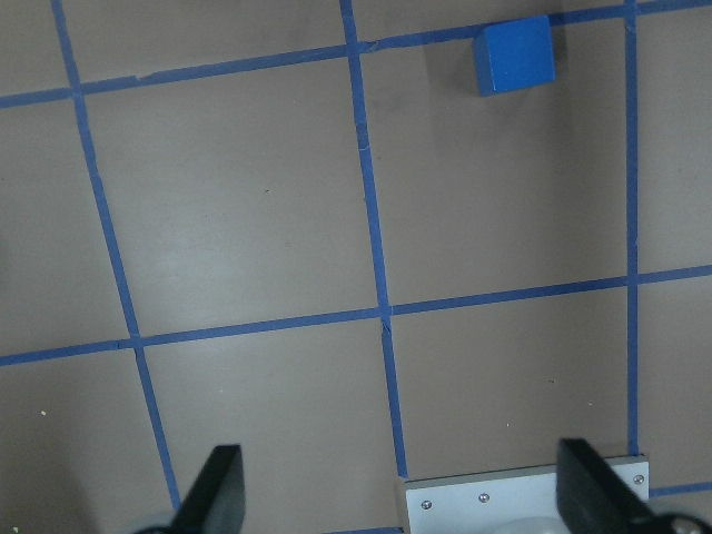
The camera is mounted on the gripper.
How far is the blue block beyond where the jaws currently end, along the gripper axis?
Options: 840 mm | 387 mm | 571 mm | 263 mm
263 mm
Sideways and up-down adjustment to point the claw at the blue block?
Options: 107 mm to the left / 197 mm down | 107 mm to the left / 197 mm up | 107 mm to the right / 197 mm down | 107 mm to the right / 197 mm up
107 mm to the right / 197 mm up
